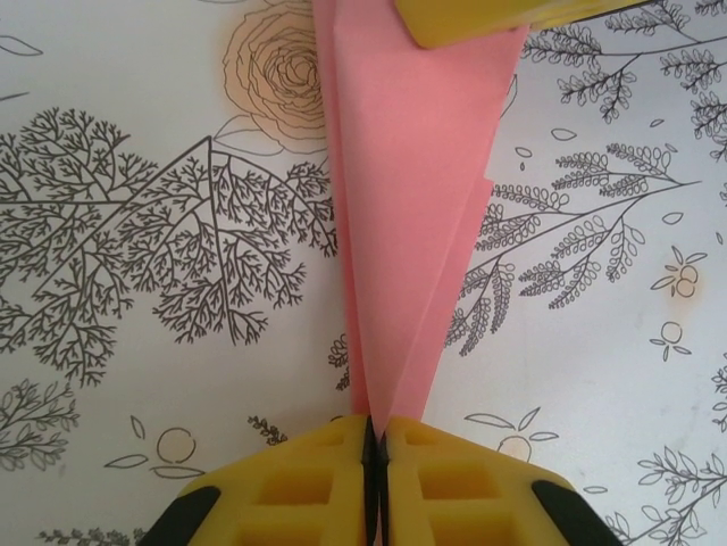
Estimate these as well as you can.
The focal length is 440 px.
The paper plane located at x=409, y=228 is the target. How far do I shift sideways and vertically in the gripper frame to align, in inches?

Right by 0.3 inches, up by 1.5 inches.

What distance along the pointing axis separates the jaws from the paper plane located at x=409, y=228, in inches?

1.0 inches.

